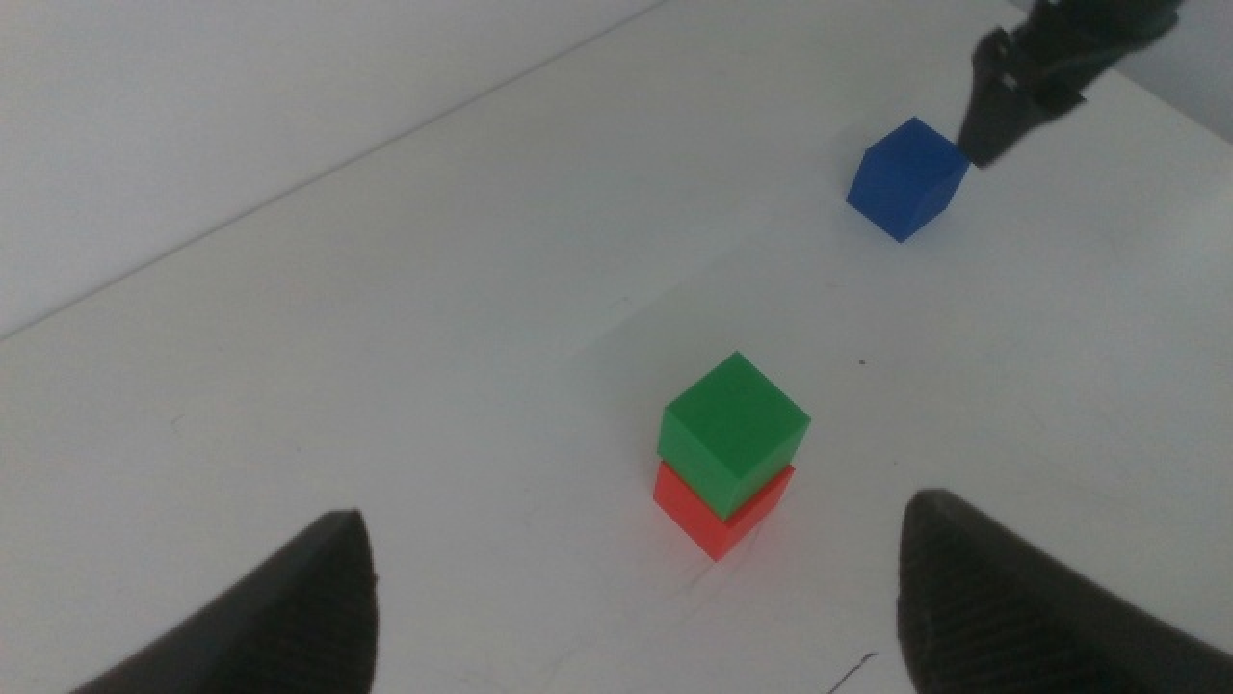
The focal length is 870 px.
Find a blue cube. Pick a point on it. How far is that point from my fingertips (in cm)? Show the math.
Where the fingertips would meet: at (653, 560), depth ≈ 11.9 cm
Blue cube: at (914, 166), depth ≈ 57.7 cm
Forward = object depth - fingertip depth = 57.7 - 11.9 = 45.8 cm
Right of the fingertips ≈ 18.6 cm
Down from the fingertips ≈ -15.0 cm
Straight-line distance = √(forward² + right² + down²) = √(45.8² + 18.6² + (-15.0)²) = 51.7 cm
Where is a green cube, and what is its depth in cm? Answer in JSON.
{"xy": [734, 425], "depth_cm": 40.3}
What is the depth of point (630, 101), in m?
0.688
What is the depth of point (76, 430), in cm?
53.1
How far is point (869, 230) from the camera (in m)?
0.611
